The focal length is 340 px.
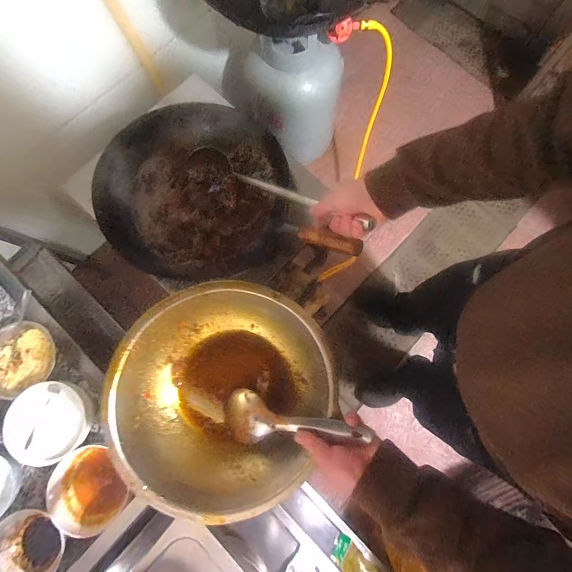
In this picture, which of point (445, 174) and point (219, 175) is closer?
point (445, 174)

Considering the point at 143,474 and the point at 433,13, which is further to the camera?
the point at 433,13

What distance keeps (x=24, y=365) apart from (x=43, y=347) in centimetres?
4.6

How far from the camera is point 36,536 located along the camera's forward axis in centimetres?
71.5

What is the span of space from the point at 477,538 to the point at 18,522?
2.508ft

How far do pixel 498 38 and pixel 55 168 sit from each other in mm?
2000

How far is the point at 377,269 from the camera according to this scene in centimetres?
142.7

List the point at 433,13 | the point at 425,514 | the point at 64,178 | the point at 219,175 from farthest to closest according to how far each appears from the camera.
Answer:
the point at 433,13, the point at 64,178, the point at 219,175, the point at 425,514

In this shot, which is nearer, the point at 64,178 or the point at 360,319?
the point at 64,178

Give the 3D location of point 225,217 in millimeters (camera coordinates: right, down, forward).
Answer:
(-125, -147, 724)

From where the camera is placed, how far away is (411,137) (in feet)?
5.15

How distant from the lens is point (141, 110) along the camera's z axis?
3.499 ft

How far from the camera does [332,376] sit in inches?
19.68

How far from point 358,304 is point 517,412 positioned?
43.69 inches

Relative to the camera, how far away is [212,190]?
72.6cm

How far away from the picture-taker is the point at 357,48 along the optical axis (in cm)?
139.1

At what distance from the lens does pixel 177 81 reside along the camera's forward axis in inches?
44.93

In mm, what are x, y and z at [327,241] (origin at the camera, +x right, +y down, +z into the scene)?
(77, -83, 612)

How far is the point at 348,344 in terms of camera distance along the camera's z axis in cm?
138.5

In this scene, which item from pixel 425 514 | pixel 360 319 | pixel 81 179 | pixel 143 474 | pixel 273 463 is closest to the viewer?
pixel 425 514

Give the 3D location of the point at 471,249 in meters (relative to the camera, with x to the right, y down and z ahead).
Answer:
(0.827, -0.165, 1.458)

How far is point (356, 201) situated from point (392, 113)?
1.29 metres

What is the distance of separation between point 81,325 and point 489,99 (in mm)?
1888
